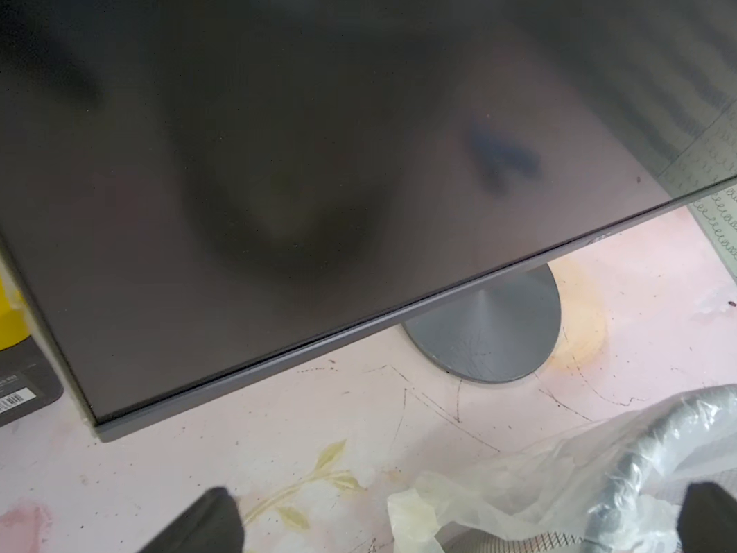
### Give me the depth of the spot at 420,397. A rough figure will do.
about 0.43 m

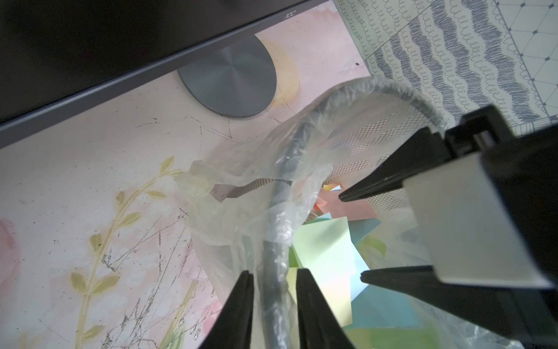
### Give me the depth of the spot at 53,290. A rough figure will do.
about 0.23 m

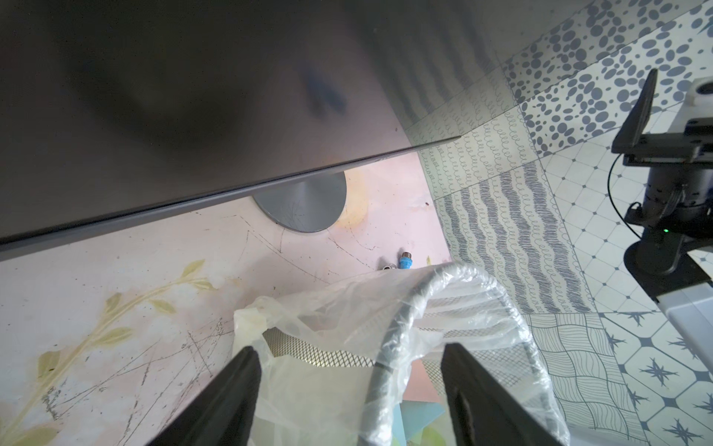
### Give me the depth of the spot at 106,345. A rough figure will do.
about 0.24 m

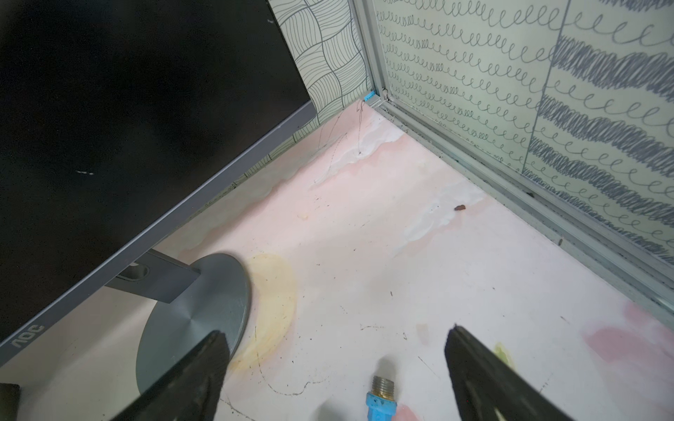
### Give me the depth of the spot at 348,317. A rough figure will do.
about 0.28 m

